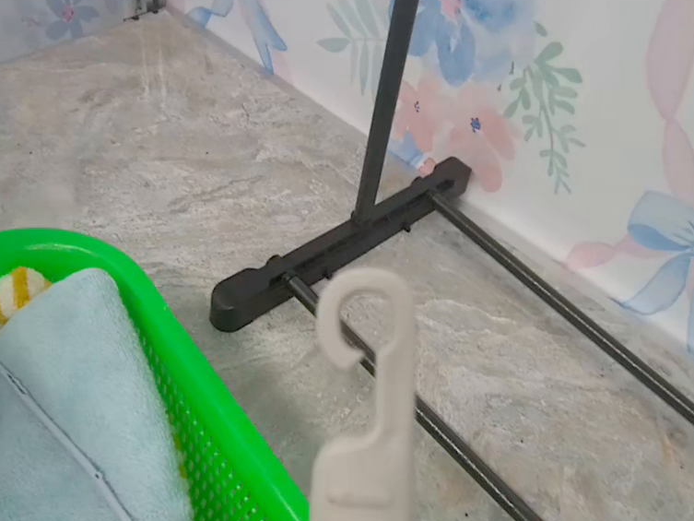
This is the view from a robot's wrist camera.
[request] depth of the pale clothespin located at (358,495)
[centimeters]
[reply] 7.5 cm
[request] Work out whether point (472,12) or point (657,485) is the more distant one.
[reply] point (472,12)
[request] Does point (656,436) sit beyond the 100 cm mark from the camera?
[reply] nope
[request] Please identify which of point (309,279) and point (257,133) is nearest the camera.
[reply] point (309,279)
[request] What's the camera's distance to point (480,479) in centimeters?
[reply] 41.2 cm
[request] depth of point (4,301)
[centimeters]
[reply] 34.8 cm
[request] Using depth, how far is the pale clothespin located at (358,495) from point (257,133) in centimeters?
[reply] 61.5 cm
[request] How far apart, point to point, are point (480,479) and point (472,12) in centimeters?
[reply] 39.4 cm
